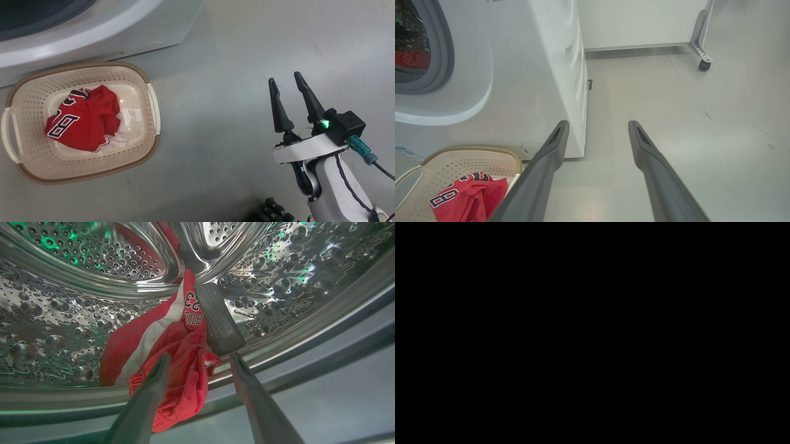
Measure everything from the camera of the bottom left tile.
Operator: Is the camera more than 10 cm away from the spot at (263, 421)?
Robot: No
